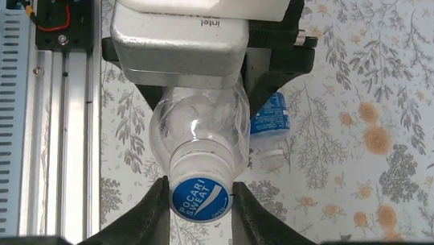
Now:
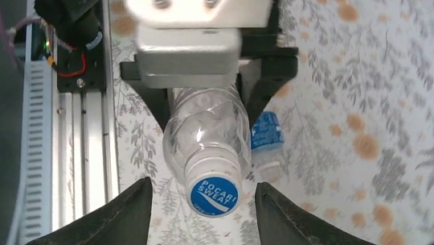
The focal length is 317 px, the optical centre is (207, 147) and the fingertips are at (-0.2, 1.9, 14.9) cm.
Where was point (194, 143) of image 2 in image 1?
[185, 132]
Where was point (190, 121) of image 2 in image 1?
[183, 105]
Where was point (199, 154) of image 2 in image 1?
[189, 146]
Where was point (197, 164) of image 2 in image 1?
[186, 158]
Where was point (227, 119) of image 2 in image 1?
[225, 106]
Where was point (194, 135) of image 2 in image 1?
[186, 122]
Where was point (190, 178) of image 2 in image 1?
[176, 174]
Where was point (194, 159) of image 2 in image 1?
[183, 152]
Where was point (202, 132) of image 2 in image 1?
[195, 120]
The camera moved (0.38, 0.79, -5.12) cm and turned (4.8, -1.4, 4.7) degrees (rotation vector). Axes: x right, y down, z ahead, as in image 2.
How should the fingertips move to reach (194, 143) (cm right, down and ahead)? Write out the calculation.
Match in image 1: (185, 132)
Lens distortion: small
Corrected for the turn = (185, 132) rotated by (-4.8, 1.4, -4.7) degrees = (193, 160)
Disparity in y = 160 - 143 = 17 px
Pixels from centre = 160 - 147 = 13 px
Depth = (focal length · move down - pixels from centre · move ahead) / disparity = (317 · 0.79 - 13 · (-5.12)) / 17 = (250.43 - (-66.56)) / 17 = 316.99 / 17 = 18.6 cm
Right of the camera = (x - centre x) · depth / focal length = (194 - 207) · 18.6 / 317 = -0.8 cm
Down from the camera = (y - centre y) · depth / focal length = (143 - 147) · 18.6 / 317 = -0.2 cm
From the fingertips = (right, down, depth) - fingertips = (-0.8, -0.2, 18.6) - (-0.2, 1.9, 14.9) = (-0.6, -2.1, 3.7) cm
Between the fingers? no
